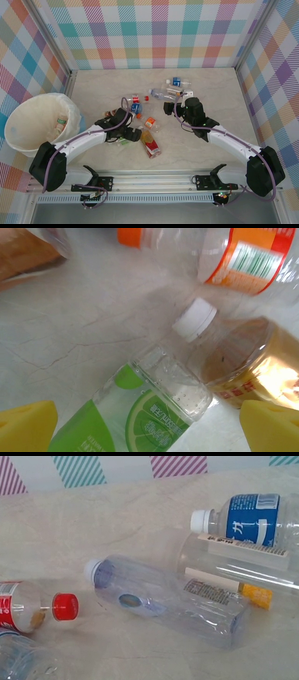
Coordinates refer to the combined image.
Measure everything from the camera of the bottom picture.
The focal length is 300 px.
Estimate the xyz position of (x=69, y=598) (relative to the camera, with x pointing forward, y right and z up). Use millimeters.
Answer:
(321, -87, -33)

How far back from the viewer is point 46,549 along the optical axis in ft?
1.486

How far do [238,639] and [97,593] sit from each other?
0.154m

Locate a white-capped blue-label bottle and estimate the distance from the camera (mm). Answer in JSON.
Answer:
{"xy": [266, 523], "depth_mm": 320}

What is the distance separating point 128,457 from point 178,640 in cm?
33.1

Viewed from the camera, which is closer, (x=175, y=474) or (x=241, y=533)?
(x=241, y=533)

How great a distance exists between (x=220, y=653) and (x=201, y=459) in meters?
0.320

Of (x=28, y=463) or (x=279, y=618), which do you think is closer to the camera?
(x=279, y=618)

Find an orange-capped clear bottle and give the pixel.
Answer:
(243,569)

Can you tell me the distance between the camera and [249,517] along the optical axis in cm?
32.6

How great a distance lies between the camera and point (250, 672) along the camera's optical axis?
0.276 metres

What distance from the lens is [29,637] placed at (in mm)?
346

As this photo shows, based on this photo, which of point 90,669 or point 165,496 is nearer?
point 90,669

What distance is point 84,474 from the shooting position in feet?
1.806

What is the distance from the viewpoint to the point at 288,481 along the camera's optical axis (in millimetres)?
441

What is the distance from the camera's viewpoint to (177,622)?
0.297m

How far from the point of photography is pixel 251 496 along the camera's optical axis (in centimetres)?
33.6

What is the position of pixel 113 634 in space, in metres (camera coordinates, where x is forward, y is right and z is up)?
(0.329, -0.040, -0.074)

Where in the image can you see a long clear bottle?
(174, 600)

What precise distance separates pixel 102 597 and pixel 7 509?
1.116 feet

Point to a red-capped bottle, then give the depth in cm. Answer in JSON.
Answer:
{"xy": [12, 604], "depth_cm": 31.2}

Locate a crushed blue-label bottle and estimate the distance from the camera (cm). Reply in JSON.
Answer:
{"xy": [4, 669], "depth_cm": 24.7}
